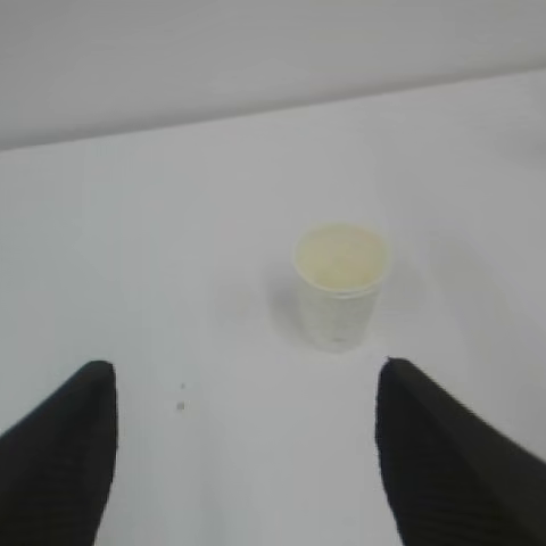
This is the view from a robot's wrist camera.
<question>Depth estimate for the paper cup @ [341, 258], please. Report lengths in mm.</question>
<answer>458 mm</answer>
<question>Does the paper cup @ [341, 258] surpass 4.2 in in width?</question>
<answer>No</answer>
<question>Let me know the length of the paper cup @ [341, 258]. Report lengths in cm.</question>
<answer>9.7 cm</answer>
